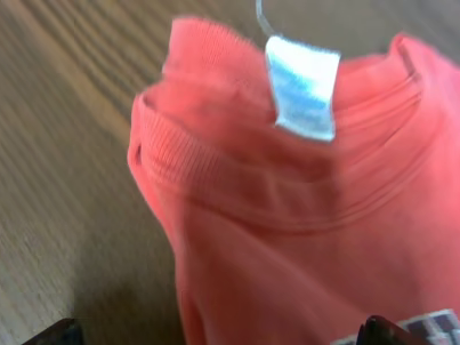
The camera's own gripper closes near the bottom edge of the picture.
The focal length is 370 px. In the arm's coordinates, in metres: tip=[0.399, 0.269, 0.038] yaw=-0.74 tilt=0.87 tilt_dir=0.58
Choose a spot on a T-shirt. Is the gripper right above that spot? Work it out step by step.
T-shirt: pixel (370, 263)
Where the gripper would land: (187, 341)
Gap right in the picture ≈ 0.059 m
Gap up in the picture ≈ 0.026 m
Picture right, in the arm's axes = (cos(yaw), sin(yaw)) = (cos(-0.74), sin(-0.74)) = (0.738, -0.674)
Picture up, in the arm's axes = (-sin(yaw), cos(yaw)) = (0.674, 0.738)
Move = gap right · picture right + gap up · picture up = 0.059 · (0.738, -0.674) + 0.026 · (0.674, 0.738) = (0.061, -0.021) m
Goal = tip + move = (0.399, 0.269) + (0.061, -0.021) = (0.460, 0.248) m
Length of the move = √(0.061² + (-0.021)²) = 0.065 m
Lined up (within 0.02 m)? 0.065 ≥ 0.02, so no
